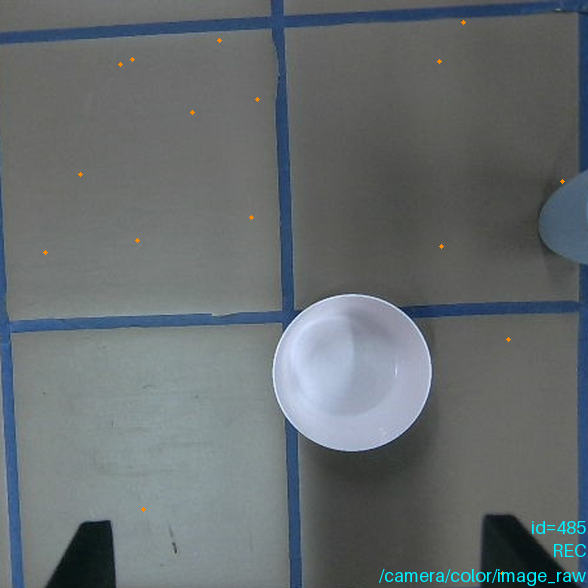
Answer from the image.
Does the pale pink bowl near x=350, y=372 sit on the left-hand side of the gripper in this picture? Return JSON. {"value": false}
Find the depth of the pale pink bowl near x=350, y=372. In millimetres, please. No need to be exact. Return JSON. {"value_mm": 498}
